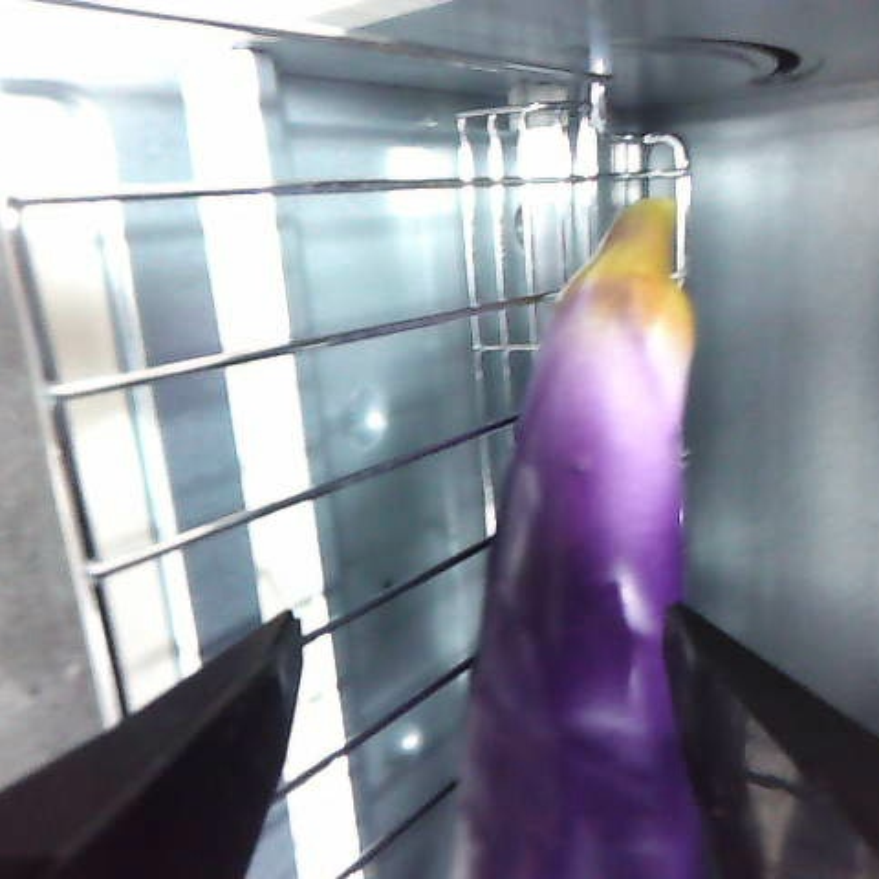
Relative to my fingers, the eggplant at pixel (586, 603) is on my right.
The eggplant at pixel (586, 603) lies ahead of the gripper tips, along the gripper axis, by 0.5 centimetres.
